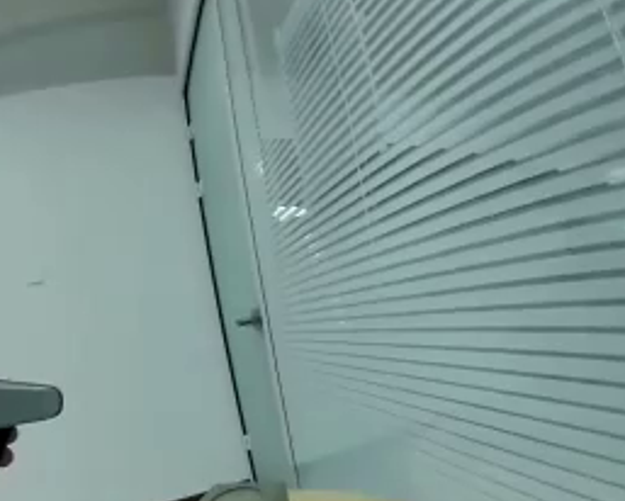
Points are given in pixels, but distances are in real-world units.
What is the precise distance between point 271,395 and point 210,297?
83.0cm

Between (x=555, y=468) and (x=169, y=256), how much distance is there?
1.811 m

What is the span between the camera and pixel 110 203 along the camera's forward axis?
69.17 inches

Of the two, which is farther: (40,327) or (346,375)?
(40,327)

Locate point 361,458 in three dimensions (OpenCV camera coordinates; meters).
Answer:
(0.097, 0.391, 0.622)

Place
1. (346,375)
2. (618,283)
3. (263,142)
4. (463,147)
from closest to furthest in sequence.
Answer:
(618,283)
(463,147)
(346,375)
(263,142)

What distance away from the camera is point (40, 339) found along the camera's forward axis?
4.911 feet

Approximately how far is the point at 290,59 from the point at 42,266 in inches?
60.60

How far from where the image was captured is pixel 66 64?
5.988 feet

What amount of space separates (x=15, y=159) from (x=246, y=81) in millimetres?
1445

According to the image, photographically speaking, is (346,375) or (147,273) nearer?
(346,375)

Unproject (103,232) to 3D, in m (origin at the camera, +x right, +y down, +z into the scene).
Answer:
(-1.019, -0.133, 1.715)

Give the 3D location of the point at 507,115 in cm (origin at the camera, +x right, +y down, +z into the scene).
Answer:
(18.7, -14.1, 35.1)

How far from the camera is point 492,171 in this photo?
374 mm

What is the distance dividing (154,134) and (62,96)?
56.1 cm

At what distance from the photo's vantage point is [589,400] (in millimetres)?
264

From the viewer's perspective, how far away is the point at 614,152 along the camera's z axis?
0.257m

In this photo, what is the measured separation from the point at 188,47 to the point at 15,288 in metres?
1.371

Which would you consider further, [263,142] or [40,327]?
[40,327]

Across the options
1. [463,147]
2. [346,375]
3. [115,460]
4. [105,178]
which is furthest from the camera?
[105,178]

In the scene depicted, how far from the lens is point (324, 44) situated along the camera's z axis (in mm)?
657

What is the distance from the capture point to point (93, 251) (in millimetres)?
1681

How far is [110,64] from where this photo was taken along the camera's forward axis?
1911 millimetres
